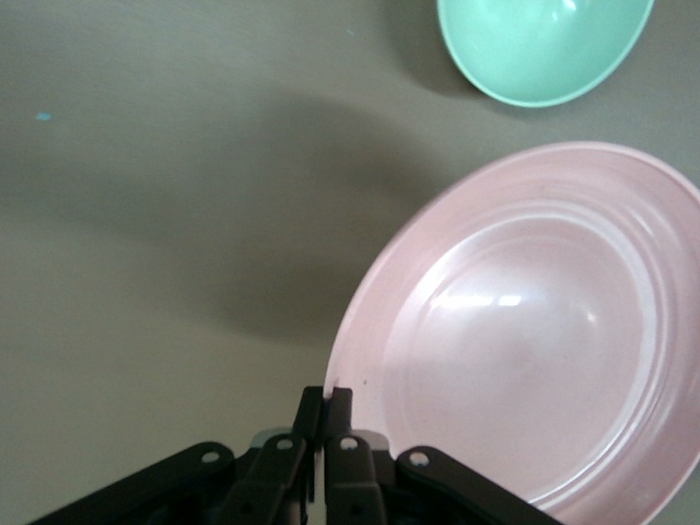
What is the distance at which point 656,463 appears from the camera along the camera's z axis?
0.189 meters

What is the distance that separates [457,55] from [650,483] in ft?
0.840

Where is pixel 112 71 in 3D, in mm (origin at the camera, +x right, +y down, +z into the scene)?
(-174, -141, 302)

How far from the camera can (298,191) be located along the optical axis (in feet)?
1.123

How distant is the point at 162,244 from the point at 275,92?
0.154 m

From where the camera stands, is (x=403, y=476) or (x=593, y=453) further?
(x=593, y=453)

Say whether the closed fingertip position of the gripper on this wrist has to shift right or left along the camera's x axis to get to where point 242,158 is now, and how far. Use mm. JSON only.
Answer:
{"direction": "left", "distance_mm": 76}

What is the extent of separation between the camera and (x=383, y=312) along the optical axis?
0.532 feet

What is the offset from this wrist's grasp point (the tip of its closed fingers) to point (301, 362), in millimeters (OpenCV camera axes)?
(-39, 28, 236)

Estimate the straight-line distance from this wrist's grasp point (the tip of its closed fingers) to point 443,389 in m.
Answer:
0.051

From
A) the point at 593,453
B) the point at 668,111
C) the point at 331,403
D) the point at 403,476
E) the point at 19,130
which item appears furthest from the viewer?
the point at 668,111

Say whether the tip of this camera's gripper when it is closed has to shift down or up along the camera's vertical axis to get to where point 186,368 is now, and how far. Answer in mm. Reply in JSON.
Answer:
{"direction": "down", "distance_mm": 32}

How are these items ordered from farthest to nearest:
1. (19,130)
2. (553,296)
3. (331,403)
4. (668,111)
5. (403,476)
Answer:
(668,111), (19,130), (553,296), (331,403), (403,476)

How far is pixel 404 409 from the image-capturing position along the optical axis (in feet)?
0.589

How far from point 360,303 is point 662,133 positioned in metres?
0.337

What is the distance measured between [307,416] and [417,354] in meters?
0.055

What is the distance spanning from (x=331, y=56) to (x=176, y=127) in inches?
5.04

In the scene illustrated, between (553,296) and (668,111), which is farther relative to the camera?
(668,111)

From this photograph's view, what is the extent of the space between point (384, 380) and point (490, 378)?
0.149ft

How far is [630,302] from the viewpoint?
0.571 ft

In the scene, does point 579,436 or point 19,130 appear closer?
point 579,436

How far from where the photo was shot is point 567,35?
0.966ft

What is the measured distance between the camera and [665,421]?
188 mm

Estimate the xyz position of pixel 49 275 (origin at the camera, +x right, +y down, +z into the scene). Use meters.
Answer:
(-0.255, 0.007, 0.353)

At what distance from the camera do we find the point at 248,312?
0.378 m

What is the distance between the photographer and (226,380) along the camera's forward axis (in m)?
0.402

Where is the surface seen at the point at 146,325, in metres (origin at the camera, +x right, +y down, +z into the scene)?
(-0.185, 0.052, 0.375)
